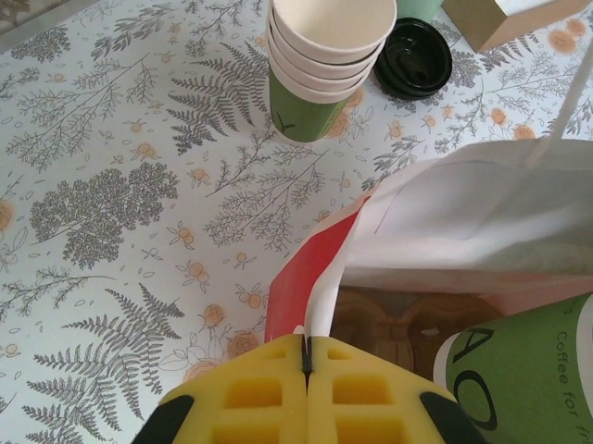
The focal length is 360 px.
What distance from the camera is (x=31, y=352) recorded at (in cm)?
29.2

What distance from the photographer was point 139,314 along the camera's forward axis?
1.028 ft

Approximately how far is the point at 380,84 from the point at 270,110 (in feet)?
0.45

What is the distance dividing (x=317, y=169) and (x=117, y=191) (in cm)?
19.7

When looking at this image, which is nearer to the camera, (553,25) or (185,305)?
(185,305)

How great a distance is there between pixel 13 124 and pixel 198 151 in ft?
0.58

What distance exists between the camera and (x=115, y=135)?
0.36 m

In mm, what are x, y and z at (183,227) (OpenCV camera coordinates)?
(-109, 4, 341)

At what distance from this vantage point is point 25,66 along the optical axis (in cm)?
36.3

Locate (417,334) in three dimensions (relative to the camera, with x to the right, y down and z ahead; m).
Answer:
(0.094, 0.089, 0.287)

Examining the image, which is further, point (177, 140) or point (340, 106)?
point (177, 140)

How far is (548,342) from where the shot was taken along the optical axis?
0.14 meters

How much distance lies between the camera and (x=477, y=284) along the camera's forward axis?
254 mm

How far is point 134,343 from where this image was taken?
0.31m

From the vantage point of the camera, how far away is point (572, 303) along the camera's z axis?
0.486ft

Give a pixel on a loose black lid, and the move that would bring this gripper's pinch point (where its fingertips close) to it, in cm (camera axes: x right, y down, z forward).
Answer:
[412, 55], offset (13.0, -22.9, 32.4)

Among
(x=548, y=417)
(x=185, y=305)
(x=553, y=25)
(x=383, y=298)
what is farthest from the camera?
(x=553, y=25)

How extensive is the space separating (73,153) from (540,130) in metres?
0.53
